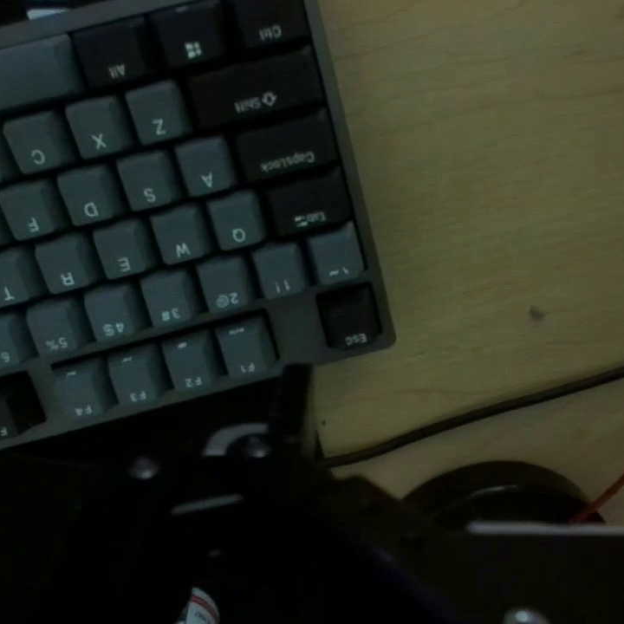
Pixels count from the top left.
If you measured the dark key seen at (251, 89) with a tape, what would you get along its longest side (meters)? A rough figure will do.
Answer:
It measures roughly 0.04 meters.
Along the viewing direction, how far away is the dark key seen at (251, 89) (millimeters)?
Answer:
Depth: 201 millimeters.
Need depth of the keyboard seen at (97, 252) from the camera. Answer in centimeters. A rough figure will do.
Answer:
That's 21 centimeters.
